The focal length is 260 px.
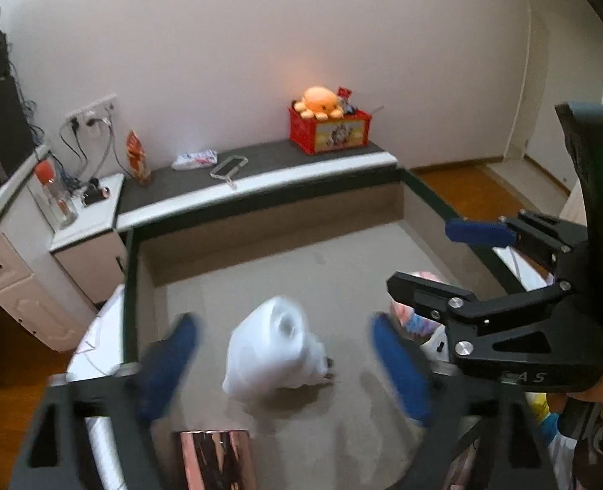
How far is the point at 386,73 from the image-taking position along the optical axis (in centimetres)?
114.0

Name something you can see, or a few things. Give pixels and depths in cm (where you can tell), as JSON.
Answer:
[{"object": "grey fabric box", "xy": [133, 289], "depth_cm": 15.3}, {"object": "brick model", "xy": [415, 319]}, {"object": "copper cup", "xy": [215, 466]}]

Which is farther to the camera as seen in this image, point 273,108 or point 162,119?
point 273,108

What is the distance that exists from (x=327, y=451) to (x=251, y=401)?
0.061 metres

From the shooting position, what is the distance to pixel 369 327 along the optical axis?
19.1cm

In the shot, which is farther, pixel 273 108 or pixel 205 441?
pixel 273 108

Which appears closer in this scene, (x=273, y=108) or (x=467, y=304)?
(x=467, y=304)

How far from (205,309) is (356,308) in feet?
0.401

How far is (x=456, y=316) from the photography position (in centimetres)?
9.6

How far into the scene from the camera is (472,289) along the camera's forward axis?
201 millimetres

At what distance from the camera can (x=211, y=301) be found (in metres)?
0.202

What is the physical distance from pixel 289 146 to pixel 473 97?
1.665 meters

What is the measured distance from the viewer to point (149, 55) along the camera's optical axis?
0.662 meters

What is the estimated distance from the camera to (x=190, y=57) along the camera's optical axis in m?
0.749

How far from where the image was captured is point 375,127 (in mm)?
1370

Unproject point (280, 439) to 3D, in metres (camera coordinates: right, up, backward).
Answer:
(-0.011, -0.123, -0.131)

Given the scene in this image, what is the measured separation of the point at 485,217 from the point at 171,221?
1927mm

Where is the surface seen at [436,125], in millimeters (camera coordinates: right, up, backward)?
(987, 853, -1547)
